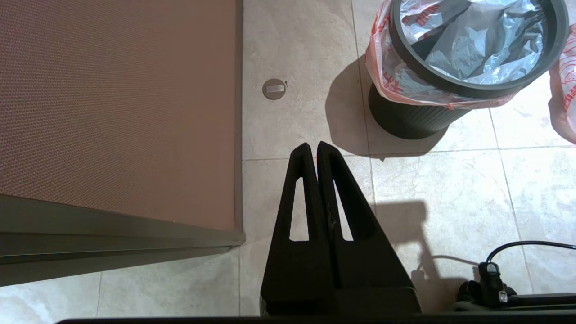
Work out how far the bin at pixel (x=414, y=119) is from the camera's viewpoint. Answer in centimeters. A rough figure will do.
Approximately 57 centimeters
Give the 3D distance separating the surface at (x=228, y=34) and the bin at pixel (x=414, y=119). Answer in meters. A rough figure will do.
Approximately 0.44 meters
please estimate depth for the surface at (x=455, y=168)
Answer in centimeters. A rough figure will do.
Approximately 66 centimeters
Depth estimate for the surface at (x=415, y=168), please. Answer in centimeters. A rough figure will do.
Approximately 67 centimeters
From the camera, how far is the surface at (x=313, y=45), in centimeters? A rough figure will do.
Approximately 78 centimeters
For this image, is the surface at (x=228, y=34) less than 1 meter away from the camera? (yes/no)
Yes
